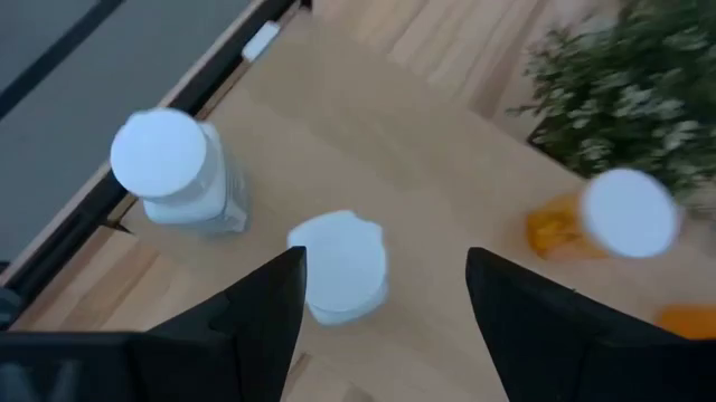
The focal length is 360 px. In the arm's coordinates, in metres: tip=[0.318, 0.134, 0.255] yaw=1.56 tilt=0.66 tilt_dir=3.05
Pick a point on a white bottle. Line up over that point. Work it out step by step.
White bottle: pixel (338, 266)
Where the gripper would land: (379, 280)
Gap right in the picture ≈ -0.017 m
Gap up in the picture ≈ 0.006 m
Picture right, in the arm's axes = (cos(yaw), sin(yaw)) = (cos(1.56), sin(1.56)) = (0.011, 1.000)
Picture up, in the arm's axes = (-sin(yaw), cos(yaw)) = (-1.000, 0.011)
Move = gap right · picture right + gap up · picture up = -0.017 · (0.011, 1.000) + 0.006 · (-1.000, 0.011) = (-0.006, -0.017) m
New position = tip + move = (0.318, 0.134) + (-0.006, -0.017) = (0.312, 0.117) m
Distance to move = √((-0.006)² + (-0.017)²) = 0.018 m
Lined up before the move (within 0.02 m)? 0.018 < 0.02, so yes
